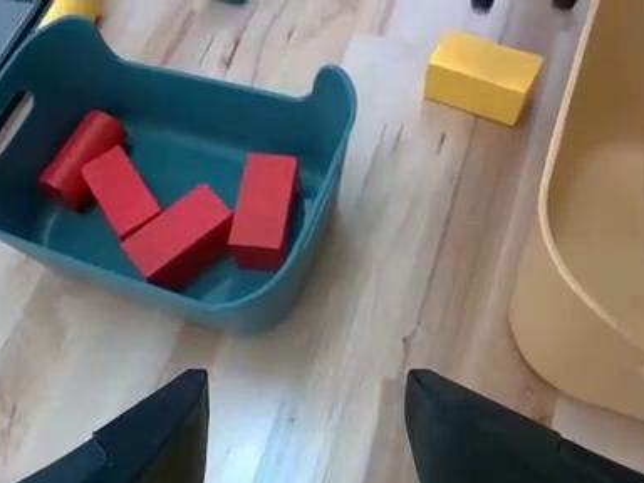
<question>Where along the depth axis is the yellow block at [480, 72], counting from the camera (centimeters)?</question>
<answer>31.7 cm.</answer>
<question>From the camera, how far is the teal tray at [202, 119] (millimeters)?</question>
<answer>348 mm.</answer>
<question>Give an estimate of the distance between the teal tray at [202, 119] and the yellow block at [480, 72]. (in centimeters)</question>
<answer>17.0 cm.</answer>
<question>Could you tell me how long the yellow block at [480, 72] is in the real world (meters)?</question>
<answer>0.060 m.</answer>
